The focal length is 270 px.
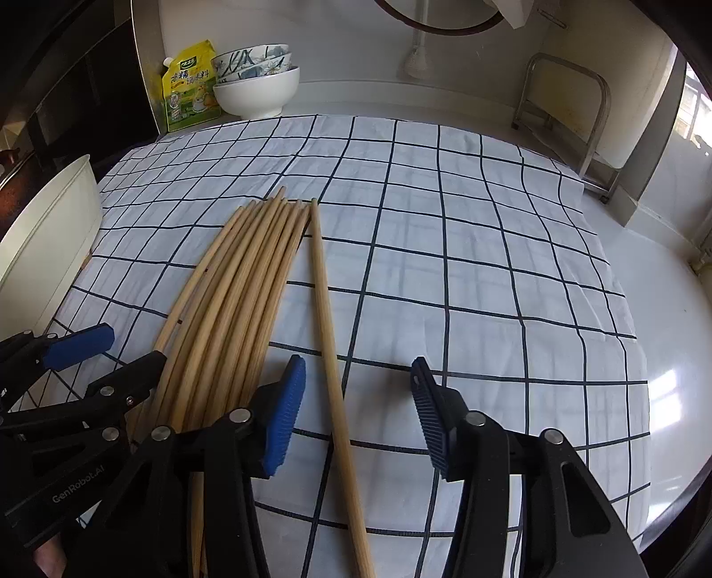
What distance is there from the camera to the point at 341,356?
0.130 m

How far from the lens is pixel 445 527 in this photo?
8.3 centimetres

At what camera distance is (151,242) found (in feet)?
0.582

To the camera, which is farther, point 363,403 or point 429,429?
point 363,403

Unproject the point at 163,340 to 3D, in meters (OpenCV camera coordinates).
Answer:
(-0.110, 0.021, 0.126)

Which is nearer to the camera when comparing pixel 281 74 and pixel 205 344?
pixel 205 344

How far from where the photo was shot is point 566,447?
54 millimetres

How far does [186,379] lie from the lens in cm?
11.0

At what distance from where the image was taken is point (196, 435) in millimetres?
69

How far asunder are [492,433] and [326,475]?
7.1 cm

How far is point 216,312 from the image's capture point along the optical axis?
0.134 m

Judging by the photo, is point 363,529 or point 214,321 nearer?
point 363,529

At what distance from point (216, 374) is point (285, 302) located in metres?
0.054

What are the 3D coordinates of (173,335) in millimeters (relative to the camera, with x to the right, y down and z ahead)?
(-105, 18, 131)

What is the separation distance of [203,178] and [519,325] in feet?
0.994

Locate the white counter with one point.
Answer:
(659, 355)

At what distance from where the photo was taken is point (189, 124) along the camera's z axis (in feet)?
1.191

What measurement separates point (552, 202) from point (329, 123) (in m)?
0.258
